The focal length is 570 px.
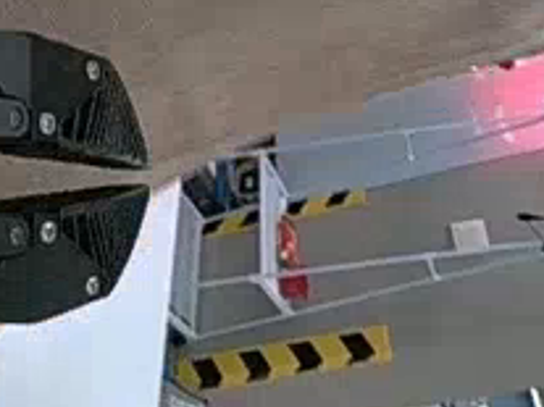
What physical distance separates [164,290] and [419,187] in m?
1.904

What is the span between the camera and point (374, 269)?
7.022ft

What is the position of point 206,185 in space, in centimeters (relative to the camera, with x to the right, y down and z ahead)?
(-30.0, -9.0, 274.4)

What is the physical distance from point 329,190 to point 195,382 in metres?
0.922

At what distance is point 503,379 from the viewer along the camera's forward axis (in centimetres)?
229.5

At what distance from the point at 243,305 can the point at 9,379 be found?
1.907 metres

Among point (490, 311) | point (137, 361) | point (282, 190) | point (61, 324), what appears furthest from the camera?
point (282, 190)

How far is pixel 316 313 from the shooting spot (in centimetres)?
209.7

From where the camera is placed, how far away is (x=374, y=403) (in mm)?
2454

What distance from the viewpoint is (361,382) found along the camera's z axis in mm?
2253

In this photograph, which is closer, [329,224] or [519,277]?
[519,277]

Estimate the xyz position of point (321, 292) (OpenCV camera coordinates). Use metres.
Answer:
(0.191, 0.331, 2.136)

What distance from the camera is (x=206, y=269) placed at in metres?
2.393

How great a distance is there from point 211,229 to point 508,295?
124.1 centimetres

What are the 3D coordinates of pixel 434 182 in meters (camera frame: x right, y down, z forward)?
(0.661, -0.085, 2.251)

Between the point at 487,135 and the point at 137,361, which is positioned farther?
the point at 487,135

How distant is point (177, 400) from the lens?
1964mm

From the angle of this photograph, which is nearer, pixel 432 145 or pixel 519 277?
pixel 519 277

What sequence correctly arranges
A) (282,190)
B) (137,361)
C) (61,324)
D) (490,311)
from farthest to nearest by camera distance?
(282,190) → (490,311) → (137,361) → (61,324)

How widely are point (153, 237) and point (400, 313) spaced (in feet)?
5.396

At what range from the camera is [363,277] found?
2.140 meters

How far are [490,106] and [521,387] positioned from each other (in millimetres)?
1239

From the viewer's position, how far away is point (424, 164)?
92.15 inches
